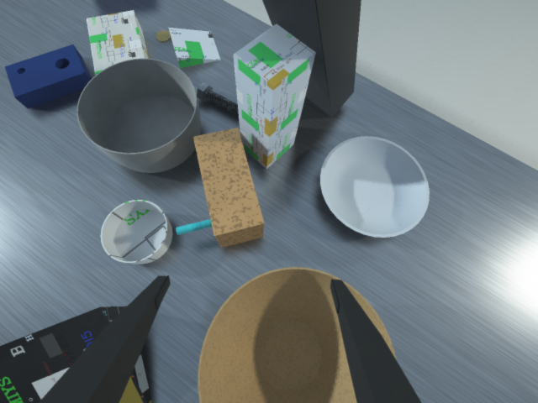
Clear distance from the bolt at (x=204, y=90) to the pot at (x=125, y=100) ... 0.010 metres
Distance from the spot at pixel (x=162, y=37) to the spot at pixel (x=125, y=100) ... 0.112 metres
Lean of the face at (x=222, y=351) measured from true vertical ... 31 degrees
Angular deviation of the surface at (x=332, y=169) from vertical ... 50 degrees
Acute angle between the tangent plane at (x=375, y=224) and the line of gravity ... 58 degrees
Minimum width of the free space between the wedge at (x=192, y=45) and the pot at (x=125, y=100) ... 0.043 metres
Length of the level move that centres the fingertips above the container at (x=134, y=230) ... 0.122 metres
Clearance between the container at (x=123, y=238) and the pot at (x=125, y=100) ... 0.037 metres
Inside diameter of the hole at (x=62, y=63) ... 0.016 metres
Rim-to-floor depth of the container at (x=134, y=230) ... 0.021 metres
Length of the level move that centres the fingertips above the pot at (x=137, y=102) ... 0.210 metres
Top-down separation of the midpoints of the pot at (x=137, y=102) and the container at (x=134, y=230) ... 0.123 metres
